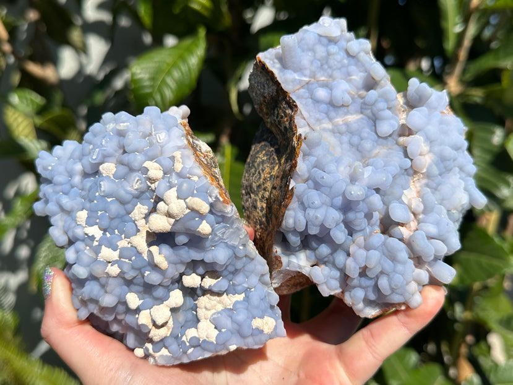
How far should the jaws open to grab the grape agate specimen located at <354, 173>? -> Around 3.5 in, I'd say.
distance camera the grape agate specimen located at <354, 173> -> Close to 8.7 in.
